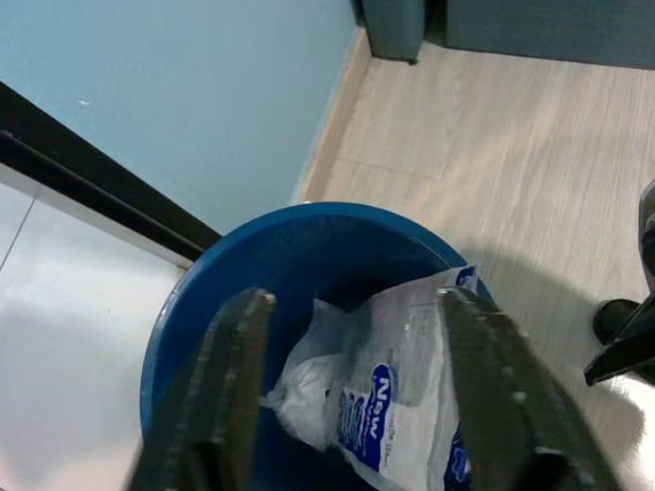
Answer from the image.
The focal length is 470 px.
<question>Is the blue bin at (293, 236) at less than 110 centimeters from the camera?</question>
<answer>yes</answer>
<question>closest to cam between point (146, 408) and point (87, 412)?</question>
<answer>point (146, 408)</answer>
